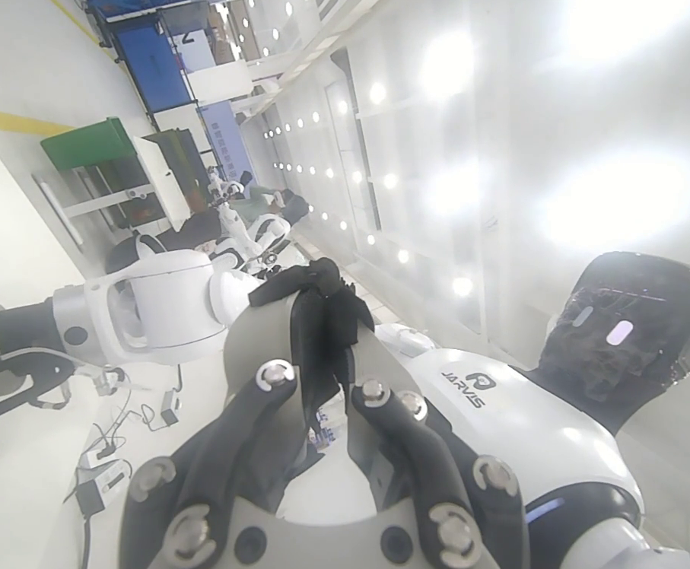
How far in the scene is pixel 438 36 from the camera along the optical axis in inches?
308.92

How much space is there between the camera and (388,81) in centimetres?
970.4

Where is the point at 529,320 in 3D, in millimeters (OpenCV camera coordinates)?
(4115, 841, 7724)

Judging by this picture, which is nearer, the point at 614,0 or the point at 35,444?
the point at 35,444

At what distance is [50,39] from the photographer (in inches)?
129.80

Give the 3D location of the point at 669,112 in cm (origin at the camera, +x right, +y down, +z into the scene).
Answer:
(425.9, -223.1, 478.2)

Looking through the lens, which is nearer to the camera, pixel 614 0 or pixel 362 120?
pixel 614 0

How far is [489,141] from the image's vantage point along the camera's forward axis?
740.5 cm

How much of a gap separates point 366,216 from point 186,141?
8037 millimetres

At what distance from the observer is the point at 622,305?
477 millimetres

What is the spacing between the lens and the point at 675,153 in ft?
15.80

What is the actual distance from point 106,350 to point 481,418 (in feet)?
1.30

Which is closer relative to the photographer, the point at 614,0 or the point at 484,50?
the point at 614,0

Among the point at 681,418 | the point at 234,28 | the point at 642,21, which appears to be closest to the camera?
the point at 642,21

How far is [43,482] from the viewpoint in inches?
15.82

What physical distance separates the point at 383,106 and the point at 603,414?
10.94 meters

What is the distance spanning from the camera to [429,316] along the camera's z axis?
973.8 cm

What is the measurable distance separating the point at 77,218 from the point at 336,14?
31.471ft

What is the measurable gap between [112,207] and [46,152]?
641mm

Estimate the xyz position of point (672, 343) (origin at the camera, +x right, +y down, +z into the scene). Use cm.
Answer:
(41.5, 7.7, 44.4)

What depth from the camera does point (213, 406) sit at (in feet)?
11.94

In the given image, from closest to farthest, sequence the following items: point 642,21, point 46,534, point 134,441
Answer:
point 46,534 < point 134,441 < point 642,21

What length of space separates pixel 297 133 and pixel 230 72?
263.1 cm
